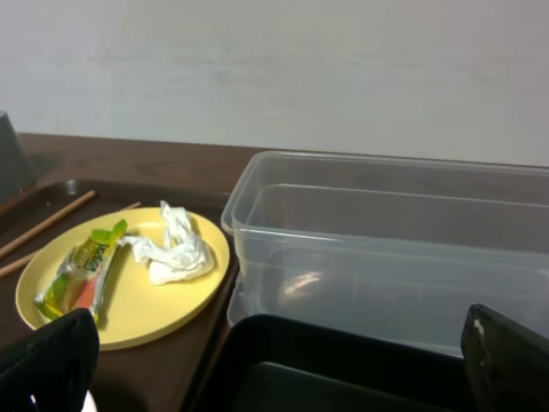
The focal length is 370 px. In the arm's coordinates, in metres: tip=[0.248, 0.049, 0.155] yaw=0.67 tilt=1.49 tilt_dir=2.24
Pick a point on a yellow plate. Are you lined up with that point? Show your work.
Yellow plate: at (146, 309)
Where the gripper would land if lowered vertically: below the image
Error right in the image ≈ -0.114 m
Error up in the image ≈ 0.167 m
Image right, in the arm's axes = (cos(yaw), sin(yaw)) = (cos(0.67), sin(0.67)) = (0.784, 0.621)
Image up, in the arm's axes = (-sin(yaw), cos(yaw)) = (-0.621, 0.784)
Move = error right · image right + error up · image up = -0.114 · (0.784, 0.621) + 0.167 · (-0.621, 0.784) = (-0.193, 0.060) m
New position = tip + move = (0.248, 0.049) + (-0.193, 0.060) = (0.055, 0.109) m
Length of the move = √((-0.193)² + 0.060²) = 0.202 m
Lined up (within 0.02 m)? 0.202 ≥ 0.02, so no
